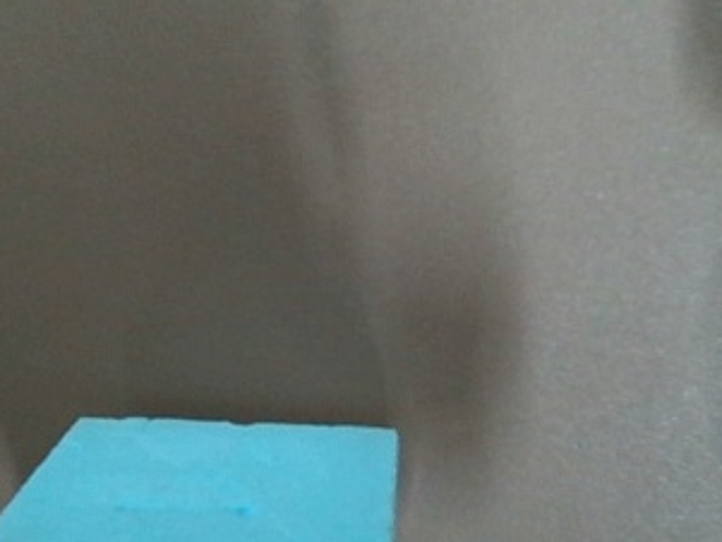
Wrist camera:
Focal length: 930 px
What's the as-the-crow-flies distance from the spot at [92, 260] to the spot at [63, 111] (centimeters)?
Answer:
2.9
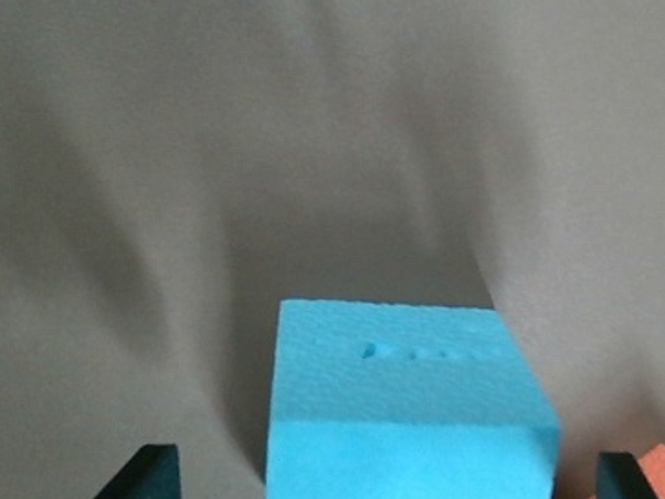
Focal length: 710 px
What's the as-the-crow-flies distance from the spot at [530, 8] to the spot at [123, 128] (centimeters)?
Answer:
10.3
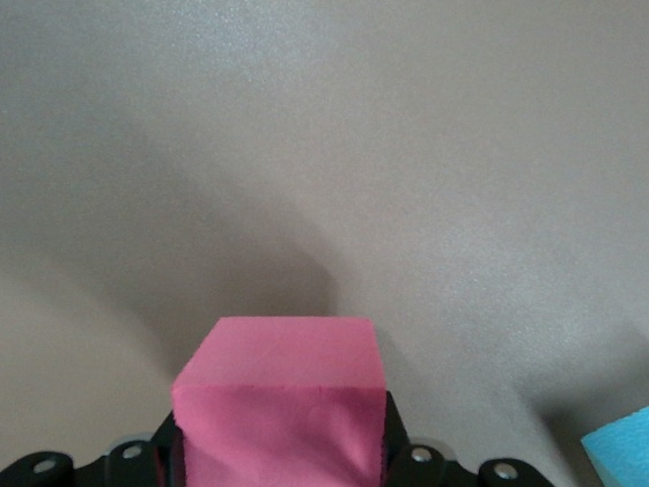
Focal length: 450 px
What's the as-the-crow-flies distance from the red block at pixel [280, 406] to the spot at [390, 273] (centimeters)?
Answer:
9.5
